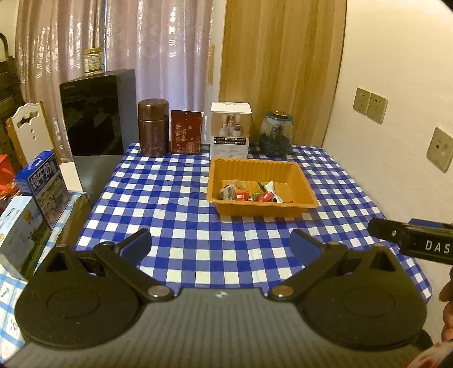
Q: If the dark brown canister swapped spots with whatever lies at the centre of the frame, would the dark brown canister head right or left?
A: Right.
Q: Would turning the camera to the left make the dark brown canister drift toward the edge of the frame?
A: No.
